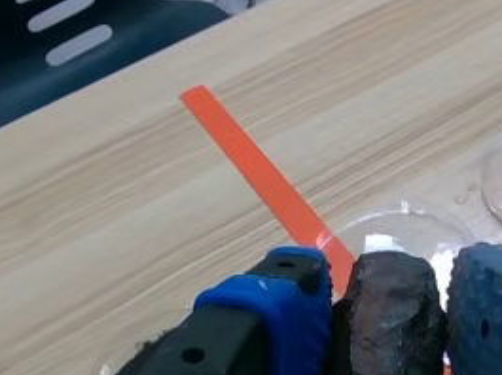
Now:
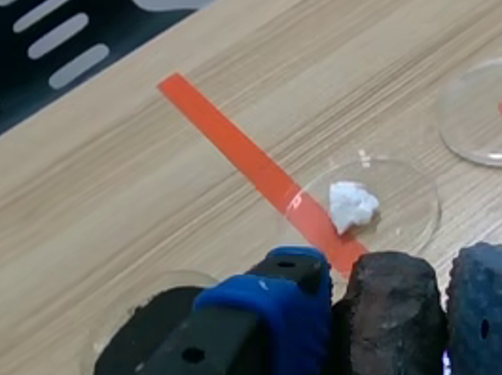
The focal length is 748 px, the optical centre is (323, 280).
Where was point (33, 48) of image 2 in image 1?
[34, 21]
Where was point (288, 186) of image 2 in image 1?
[318, 228]
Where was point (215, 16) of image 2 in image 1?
[244, 28]
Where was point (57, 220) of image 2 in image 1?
[62, 231]
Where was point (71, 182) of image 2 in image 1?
[80, 190]
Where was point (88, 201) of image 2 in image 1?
[97, 214]
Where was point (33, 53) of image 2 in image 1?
[33, 27]
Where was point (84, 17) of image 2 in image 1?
out of view
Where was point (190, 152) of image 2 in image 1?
[212, 175]
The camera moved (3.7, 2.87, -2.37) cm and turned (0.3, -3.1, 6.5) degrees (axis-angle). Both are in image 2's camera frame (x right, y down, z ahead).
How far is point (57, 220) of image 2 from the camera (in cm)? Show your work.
Match in image 1: (62, 231)
Lens distortion: small
Corrected for the turn = (62, 231) rotated by (-0.3, 3.1, -6.5) degrees = (103, 263)
Parallax in x = 103 − 57 = 46 px
Pixels from centre = 103 − 323 = -220 px
Depth = (focal length × move right − pixels from centre × move ahead) ÷ parallax = (748 × 3.7 − (-220) × (-2.37)) ÷ 46 = (2767.6 − 521.4) ÷ 46 = 2246.2 ÷ 46 = 48.8 cm
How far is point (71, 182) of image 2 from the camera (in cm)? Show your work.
Match in image 1: (80, 190)
Lens distortion: small
Corrected for the turn = (80, 190) rotated by (-0.3, 3.1, -6.5) degrees = (116, 221)
Parallax in x = 116 − 71 = 45 px
Pixels from centre = 116 − 323 = -207 px
Depth = (focal length × move right − pixels from centre × move ahead) ÷ parallax = (748 × 3.7 − (-207) × (-2.37)) ÷ 45 = (2767.6 − 490.59) ÷ 45 = 2277.01 ÷ 45 = 50.6 cm
